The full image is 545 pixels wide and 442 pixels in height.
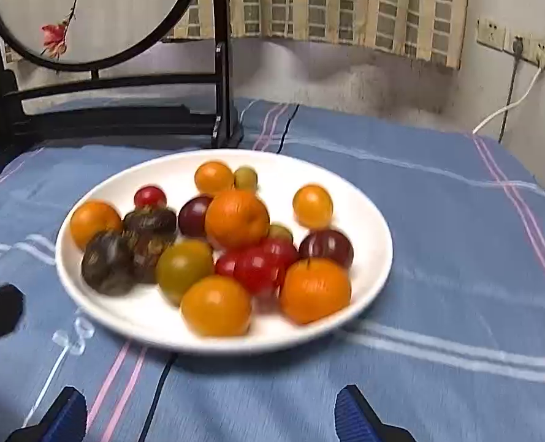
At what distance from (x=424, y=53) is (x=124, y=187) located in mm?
832

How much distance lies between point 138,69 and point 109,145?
73.5 centimetres

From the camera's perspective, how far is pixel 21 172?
1.392 ft

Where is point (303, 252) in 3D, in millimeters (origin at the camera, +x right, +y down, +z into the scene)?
(20, 21, 252)

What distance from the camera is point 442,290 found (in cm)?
28.0

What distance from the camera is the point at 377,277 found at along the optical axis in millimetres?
239

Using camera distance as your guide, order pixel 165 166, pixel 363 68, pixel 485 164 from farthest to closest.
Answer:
pixel 363 68 → pixel 485 164 → pixel 165 166

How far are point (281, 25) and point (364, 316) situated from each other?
93.2cm

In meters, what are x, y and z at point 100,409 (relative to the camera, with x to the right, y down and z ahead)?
(-0.094, 0.103, 0.174)

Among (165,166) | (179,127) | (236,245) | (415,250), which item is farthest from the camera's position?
(179,127)

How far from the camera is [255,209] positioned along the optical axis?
9.99 inches

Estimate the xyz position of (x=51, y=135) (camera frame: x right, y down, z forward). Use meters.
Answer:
(-0.309, -0.137, 0.469)

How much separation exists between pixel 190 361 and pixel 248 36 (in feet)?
3.00

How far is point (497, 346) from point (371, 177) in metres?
0.25

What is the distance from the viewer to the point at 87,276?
22.3 centimetres

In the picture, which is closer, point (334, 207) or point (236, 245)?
point (236, 245)

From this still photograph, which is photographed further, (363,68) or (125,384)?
(363,68)

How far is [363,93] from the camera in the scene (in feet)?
3.44

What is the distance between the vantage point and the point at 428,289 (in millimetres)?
279

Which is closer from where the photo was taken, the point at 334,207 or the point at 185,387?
the point at 185,387

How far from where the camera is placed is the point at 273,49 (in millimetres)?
1025

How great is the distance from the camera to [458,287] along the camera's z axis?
11.16 inches

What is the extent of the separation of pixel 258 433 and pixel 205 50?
105.9 cm
